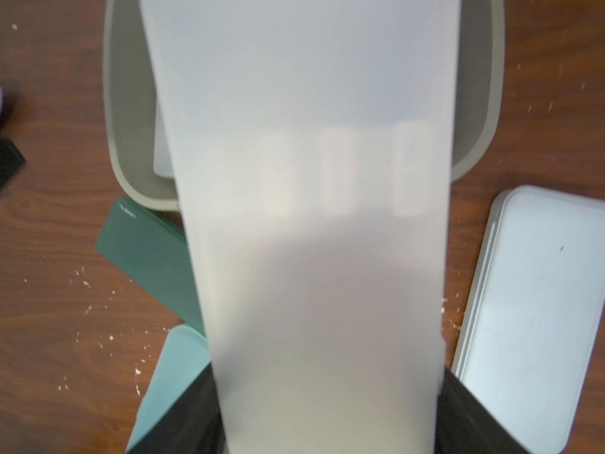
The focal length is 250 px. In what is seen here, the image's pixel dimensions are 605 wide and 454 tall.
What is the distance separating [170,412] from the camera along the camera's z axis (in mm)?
68

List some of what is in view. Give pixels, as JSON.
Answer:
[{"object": "frosted white pencil case", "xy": [314, 197]}]

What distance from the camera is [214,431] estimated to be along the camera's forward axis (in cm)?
7.0

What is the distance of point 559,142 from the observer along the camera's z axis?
0.233 m

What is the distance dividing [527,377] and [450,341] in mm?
59

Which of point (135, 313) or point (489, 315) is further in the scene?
point (135, 313)

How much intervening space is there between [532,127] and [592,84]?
0.203 feet

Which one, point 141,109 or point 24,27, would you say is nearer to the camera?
point 141,109

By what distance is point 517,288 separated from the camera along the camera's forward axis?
0.692 feet

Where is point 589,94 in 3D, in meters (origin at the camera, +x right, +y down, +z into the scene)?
(0.270, -0.117, 0.229)

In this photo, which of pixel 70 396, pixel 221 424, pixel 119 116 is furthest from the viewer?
pixel 70 396

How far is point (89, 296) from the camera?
13.60 inches

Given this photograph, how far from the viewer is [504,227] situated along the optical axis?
0.216 m

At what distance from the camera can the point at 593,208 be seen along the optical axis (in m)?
0.203

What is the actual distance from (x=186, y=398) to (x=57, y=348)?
0.422 metres

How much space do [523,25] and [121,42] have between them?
1.359 ft

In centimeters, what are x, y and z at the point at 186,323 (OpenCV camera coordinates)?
(-13.0, 10.2, 29.2)

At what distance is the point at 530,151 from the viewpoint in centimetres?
23.8
